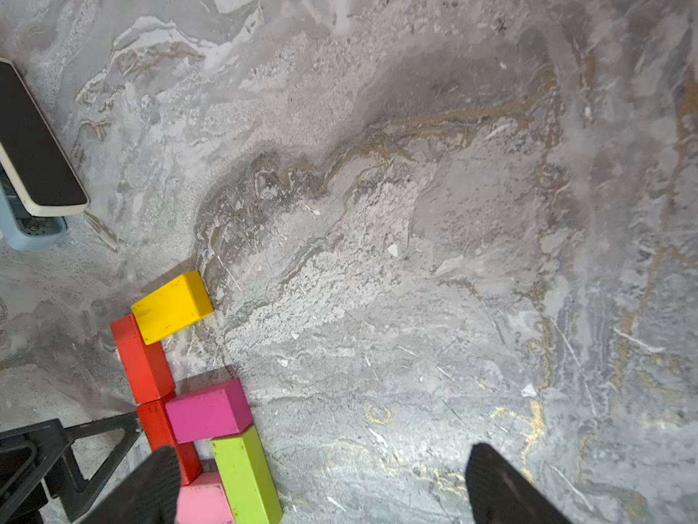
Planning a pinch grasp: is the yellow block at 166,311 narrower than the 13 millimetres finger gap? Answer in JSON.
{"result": false}
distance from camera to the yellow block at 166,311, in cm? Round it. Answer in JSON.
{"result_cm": 23}
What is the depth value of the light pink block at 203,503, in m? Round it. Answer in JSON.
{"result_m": 0.24}
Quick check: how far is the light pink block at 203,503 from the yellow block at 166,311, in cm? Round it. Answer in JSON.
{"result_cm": 13}
